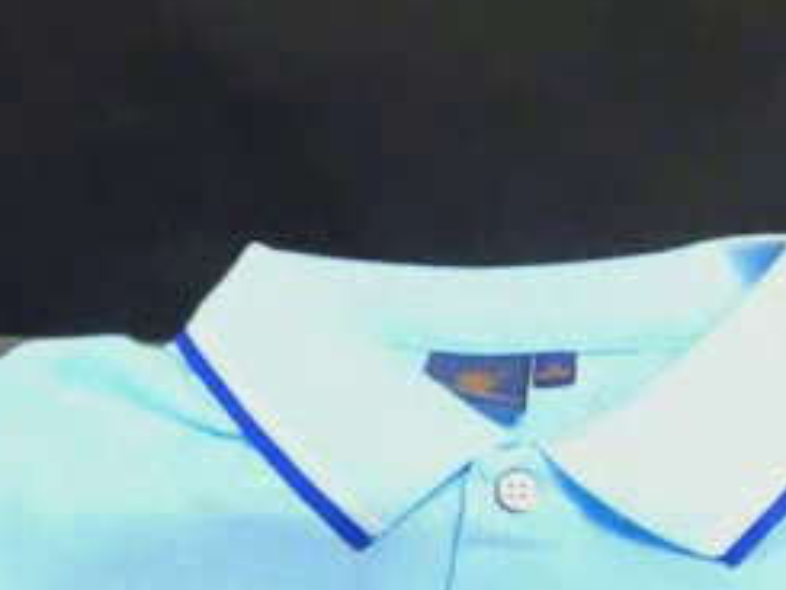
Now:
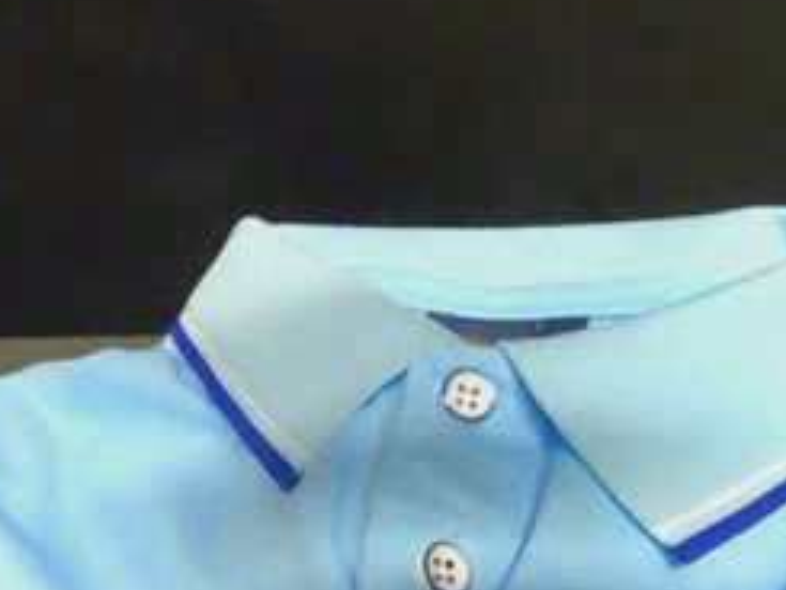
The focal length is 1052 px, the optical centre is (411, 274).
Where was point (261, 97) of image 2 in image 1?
[254, 179]
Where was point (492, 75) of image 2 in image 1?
[476, 172]
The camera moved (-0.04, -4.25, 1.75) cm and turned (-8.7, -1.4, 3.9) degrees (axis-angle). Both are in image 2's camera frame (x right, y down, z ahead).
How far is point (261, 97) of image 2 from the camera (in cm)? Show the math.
Same point in image 1: (254, 179)
Lens distortion: too large to triangulate
Estimated depth ≈ 69.6 cm
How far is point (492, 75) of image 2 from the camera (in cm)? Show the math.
Same point in image 1: (476, 172)
Lens distortion: too large to triangulate
Estimated depth ≈ 69.0 cm
